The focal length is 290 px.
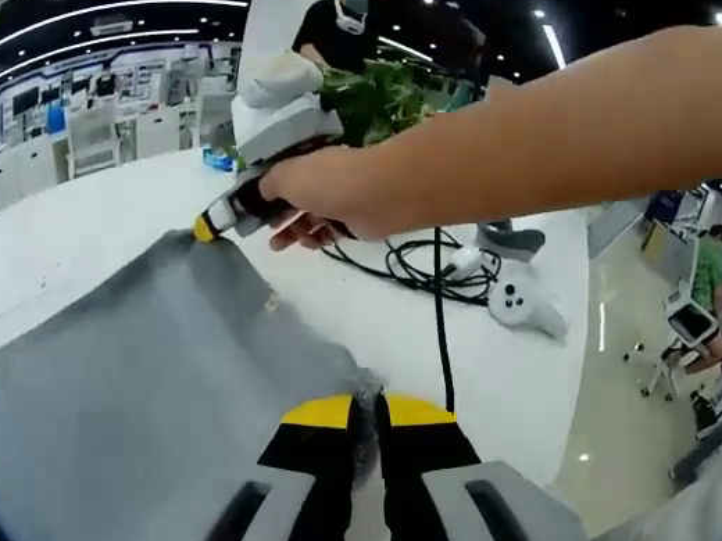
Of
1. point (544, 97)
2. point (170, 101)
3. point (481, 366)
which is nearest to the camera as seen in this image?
point (544, 97)

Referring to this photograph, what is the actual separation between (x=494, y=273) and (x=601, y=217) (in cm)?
84.0

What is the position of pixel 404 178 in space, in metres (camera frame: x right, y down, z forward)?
(0.021, -0.045, 0.138)

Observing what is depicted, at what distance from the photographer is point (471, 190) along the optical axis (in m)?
0.13

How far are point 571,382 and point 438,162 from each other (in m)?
0.35

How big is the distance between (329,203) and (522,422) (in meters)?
0.28

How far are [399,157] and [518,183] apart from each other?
0.06m

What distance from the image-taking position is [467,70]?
1399 mm

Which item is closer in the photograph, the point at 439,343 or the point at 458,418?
the point at 458,418

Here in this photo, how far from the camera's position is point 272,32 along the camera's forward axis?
2.44 meters

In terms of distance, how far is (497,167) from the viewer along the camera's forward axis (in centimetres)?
11.2

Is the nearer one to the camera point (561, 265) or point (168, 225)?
point (168, 225)

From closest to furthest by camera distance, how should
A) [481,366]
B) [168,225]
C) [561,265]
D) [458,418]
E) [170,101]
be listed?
[458,418]
[481,366]
[168,225]
[561,265]
[170,101]

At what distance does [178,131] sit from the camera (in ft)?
6.48

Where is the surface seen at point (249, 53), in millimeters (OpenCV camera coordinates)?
(-1445, -2663, 2727)

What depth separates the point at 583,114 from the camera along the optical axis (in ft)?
0.26

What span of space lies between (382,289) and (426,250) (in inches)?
5.99

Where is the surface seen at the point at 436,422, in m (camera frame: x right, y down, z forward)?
(0.024, 0.050, 0.086)

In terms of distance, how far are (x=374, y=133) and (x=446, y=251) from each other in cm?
24.3

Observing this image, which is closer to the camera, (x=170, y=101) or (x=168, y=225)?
(x=168, y=225)

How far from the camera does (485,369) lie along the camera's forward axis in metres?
0.30

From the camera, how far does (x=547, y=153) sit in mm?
97

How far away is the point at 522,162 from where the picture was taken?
0.10 meters
